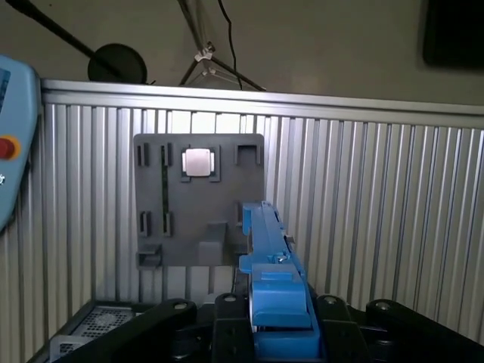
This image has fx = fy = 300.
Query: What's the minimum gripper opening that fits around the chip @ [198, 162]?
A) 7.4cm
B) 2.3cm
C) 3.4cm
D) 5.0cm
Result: D
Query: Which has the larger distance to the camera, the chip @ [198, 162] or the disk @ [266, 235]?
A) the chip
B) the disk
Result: A
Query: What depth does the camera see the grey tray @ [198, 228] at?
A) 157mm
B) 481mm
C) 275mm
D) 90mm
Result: B
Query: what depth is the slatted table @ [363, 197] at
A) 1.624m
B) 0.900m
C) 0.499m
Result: C
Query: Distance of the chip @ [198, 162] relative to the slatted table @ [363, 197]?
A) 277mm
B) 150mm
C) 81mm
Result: A
